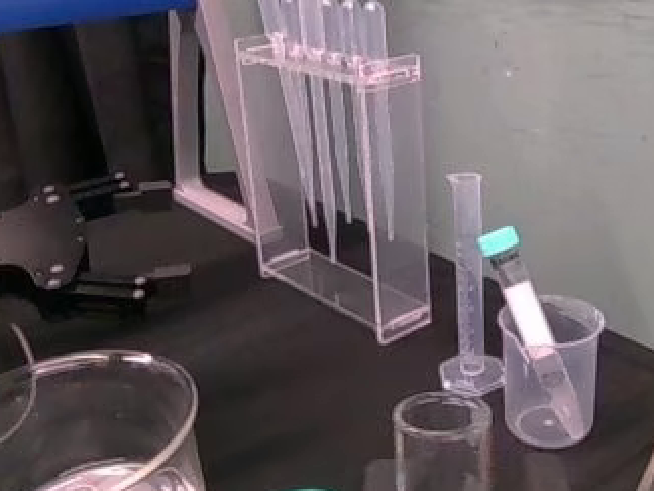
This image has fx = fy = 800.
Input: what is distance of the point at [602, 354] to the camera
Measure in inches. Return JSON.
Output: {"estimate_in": 19.7}
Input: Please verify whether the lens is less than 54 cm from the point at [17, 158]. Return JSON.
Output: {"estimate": false}
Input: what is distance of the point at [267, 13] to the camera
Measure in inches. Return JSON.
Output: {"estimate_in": 22.9}
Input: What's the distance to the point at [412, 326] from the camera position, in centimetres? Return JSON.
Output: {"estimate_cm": 56.4}
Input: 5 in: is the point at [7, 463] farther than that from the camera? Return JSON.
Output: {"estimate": true}
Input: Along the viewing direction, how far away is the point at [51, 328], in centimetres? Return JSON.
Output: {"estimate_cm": 61.8}
